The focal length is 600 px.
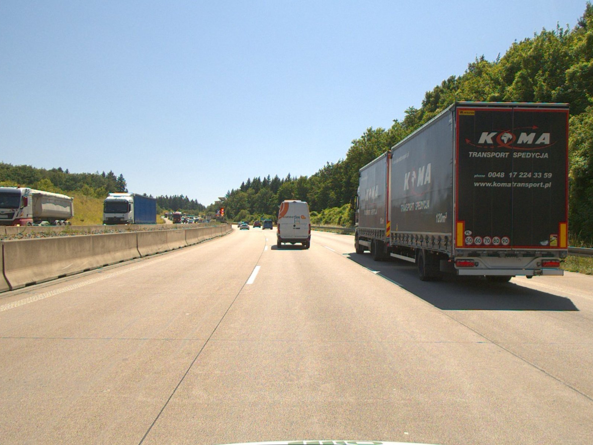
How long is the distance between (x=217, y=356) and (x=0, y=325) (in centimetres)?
391

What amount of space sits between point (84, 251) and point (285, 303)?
8.93 m

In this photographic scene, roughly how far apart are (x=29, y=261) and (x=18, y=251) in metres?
0.66

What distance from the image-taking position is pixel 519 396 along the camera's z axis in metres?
5.43

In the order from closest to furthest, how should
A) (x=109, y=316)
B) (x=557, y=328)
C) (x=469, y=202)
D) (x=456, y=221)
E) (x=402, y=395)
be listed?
(x=402, y=395) → (x=557, y=328) → (x=109, y=316) → (x=469, y=202) → (x=456, y=221)

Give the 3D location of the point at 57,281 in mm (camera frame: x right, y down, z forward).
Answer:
(-6118, 1431, 15409)

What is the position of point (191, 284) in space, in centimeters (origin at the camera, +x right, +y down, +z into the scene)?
(-259, 147, 1483)

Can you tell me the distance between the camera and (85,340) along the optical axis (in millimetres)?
7784

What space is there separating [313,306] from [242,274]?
6.81 meters

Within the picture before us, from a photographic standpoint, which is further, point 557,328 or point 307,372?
point 557,328

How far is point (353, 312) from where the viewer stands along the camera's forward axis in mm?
10424

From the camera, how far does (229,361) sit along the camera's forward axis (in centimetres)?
671

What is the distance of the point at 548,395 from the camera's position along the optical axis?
540 cm

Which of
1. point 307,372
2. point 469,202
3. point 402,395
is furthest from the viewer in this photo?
point 469,202

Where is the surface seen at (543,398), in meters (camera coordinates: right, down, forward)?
(2.22, 1.51, 5.38)

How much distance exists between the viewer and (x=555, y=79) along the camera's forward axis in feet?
118

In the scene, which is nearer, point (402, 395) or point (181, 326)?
point (402, 395)

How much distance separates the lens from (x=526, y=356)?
716cm

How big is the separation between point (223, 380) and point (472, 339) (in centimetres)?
382

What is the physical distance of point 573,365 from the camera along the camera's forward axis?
6.69 meters

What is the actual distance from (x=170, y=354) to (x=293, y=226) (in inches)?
1033

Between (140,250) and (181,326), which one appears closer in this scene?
(181,326)

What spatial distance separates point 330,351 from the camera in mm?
7300
